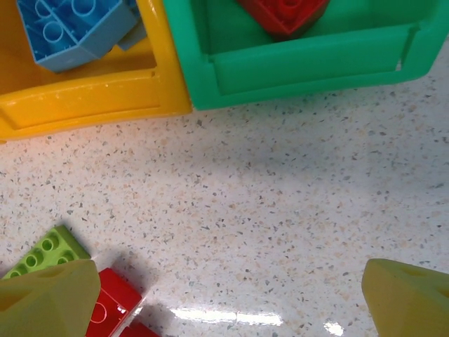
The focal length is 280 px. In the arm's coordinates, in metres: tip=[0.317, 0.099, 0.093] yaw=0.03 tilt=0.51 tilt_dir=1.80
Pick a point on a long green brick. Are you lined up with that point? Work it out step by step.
Long green brick: at (58, 248)
Going straight down, the gripper lands at: (243, 230)
Error right in the image ≈ -0.122 m
Error up in the image ≈ -0.011 m
Image right, in the arm's axes = (cos(yaw), sin(yaw)) = (cos(0.03), sin(0.03)) = (1.000, 0.030)
Image up, in the arm's axes = (-sin(yaw), cos(yaw)) = (-0.030, 1.000)
Move = error right · image right + error up · image up = -0.122 · (1.000, 0.030) + (-0.011) · (-0.030, 1.000) = (-0.122, -0.015) m
Goal = tip + move = (0.317, 0.099) + (-0.122, -0.015) = (0.195, 0.084) m
Length of the move = √((-0.122)² + (-0.015)²) = 0.123 m
Lined up (within 0.02 m)? 0.123 ≥ 0.02, so no
